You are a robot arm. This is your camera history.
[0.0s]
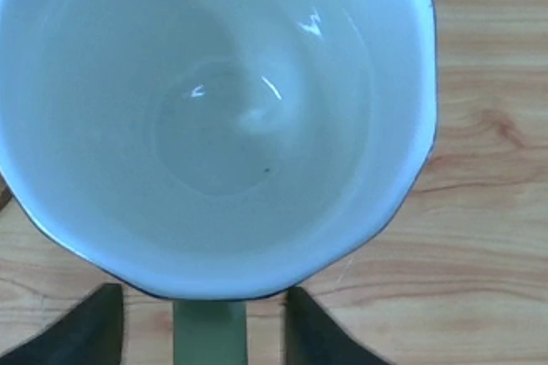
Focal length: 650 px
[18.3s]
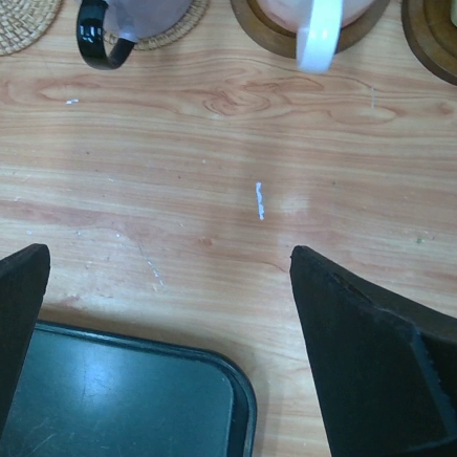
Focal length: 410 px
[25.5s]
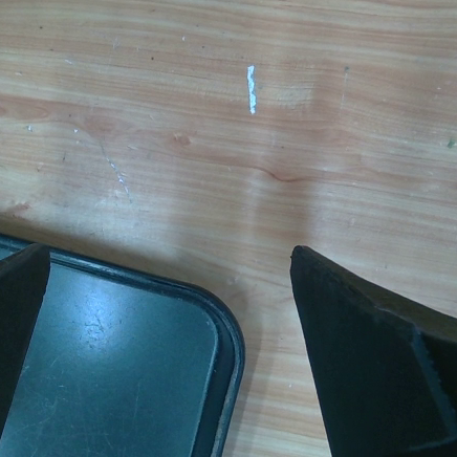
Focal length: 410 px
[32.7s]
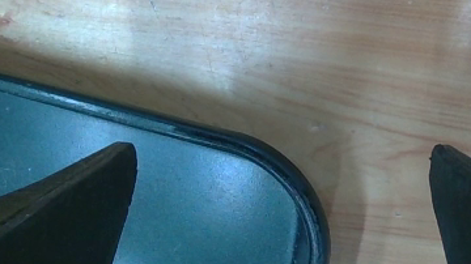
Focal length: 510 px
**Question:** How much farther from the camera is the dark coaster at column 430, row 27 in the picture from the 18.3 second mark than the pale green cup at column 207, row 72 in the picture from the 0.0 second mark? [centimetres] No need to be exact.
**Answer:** 13 cm.

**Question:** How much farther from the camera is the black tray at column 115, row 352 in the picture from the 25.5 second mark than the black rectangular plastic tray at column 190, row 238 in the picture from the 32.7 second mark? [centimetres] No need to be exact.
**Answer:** 4 cm.

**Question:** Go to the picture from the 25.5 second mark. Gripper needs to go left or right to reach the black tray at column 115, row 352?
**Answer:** Left.

